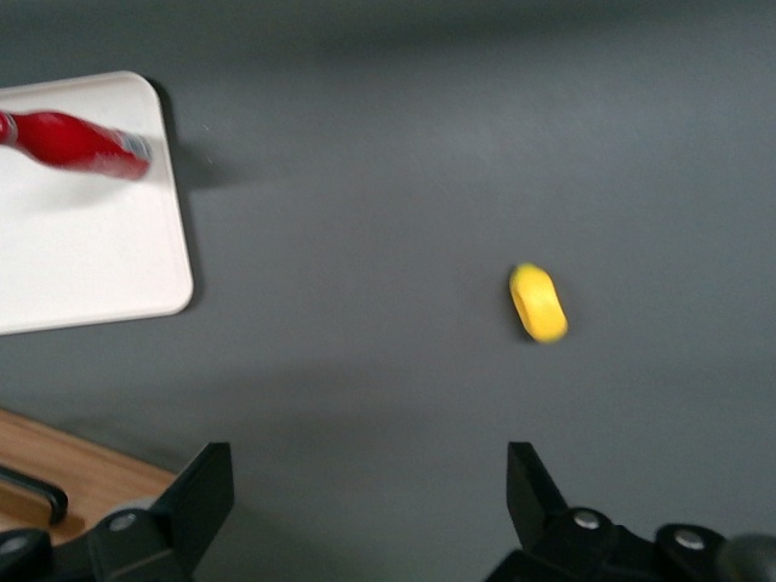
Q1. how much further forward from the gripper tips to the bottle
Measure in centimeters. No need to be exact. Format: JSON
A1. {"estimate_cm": 27}

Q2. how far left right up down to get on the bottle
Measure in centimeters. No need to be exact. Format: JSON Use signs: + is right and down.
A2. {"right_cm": -28, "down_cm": -15}

